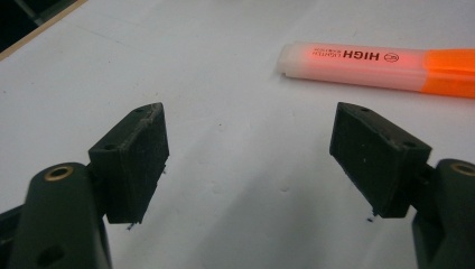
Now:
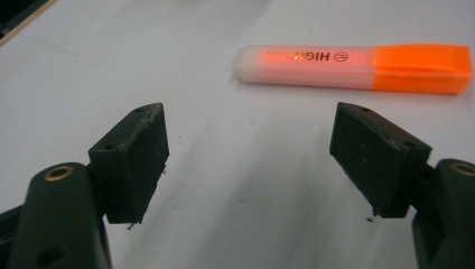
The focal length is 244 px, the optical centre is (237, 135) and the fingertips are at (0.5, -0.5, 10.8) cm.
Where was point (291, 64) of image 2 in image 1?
[339, 62]
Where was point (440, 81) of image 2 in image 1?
out of view
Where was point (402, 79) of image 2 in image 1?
[456, 82]
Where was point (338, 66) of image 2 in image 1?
[388, 67]
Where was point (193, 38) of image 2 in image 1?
[234, 33]
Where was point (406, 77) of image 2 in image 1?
[460, 81]
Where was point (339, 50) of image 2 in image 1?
[389, 51]
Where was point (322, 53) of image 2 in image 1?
[371, 53]
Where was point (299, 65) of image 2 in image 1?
[347, 63]
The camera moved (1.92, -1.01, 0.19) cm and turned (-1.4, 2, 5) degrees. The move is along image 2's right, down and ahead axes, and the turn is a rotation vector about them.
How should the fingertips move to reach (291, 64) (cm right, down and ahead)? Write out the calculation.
Same point in image 1: (339, 62)
Lens distortion: small
Corrected for the turn = (339, 62) rotated by (1.4, -2, -5) degrees = (323, 48)
Shift in x = 323 − 291 = 32 px
Pixels from centre = 323 − 237 = 86 px
Depth = (focal length × move right − pixels from centre × move ahead) / shift = (244 × 1.92 − 86 × 0.19) / 32 = (468.48 − 16.34) / 32 = 452.14 / 32 = 14.1 cm
Right of the camera = (x − centre x) × depth / focal length = (291 − 237) × 14.1 / 244 = 3.1 cm
Down from the camera = (y − centre y) × depth / focal length = (64 − 135) × 14.1 / 244 = -4.1 cm
Offset = (right, down, depth) − fingertips = (3.1, -4.1, 14.1) − (0.5, -0.5, 10.8) = (2.6, -3.6, 3.3) cm
If I closed now, would that point be between the fingertips? no
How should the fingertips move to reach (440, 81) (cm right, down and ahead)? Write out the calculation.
Same point in image 1: out of view, so can't triangulate
Depth by eye ≈ 11.6 cm
Right of the camera ≈ 9.8 cm
Down from the camera ≈ -2.6 cm
Offset = (right, down, depth) − fingertips = (9.8, -2.6, 11.6) − (0.5, -0.5, 10.8) = (9.3, -2.1, 0.8) cm
If I closed now, would that point be between the fingertips? no
